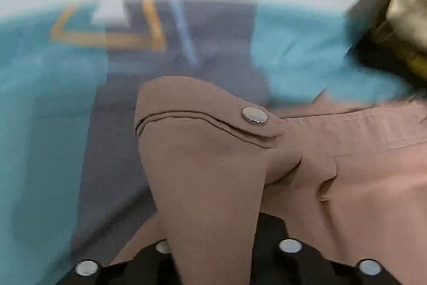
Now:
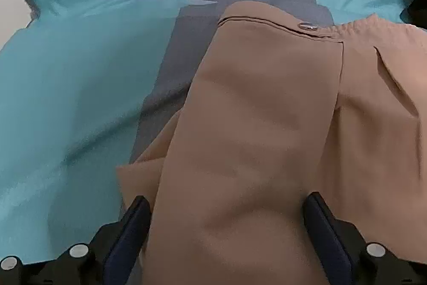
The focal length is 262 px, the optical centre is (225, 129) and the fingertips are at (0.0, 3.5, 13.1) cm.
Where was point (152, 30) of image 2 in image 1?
[71, 113]
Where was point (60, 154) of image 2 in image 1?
out of view
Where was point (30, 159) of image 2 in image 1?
out of view
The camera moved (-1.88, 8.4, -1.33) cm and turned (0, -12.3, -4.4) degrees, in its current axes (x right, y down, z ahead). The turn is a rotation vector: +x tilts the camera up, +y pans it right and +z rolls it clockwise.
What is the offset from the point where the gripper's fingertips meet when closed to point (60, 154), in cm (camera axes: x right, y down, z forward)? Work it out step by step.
Match in image 1: out of view, so can't triangulate
Depth by eye ~ 15.2 cm
Right of the camera ~ -11.3 cm
Down from the camera ~ 1.7 cm
Offset = (right, down, depth) - fingertips = (-11.3, 1.7, 15.2) - (0.0, 3.5, 13.1) = (-11.3, -1.8, 2.1) cm
Between the fingers? no
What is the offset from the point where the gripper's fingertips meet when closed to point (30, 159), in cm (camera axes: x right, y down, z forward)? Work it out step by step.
Match in image 1: out of view, so can't triangulate
Depth by eye ~ 14.7 cm
Right of the camera ~ -13.9 cm
Down from the camera ~ 2.1 cm
Offset = (right, down, depth) - fingertips = (-13.9, 2.1, 14.7) - (0.0, 3.5, 13.1) = (-13.9, -1.4, 1.6) cm
Between the fingers? no
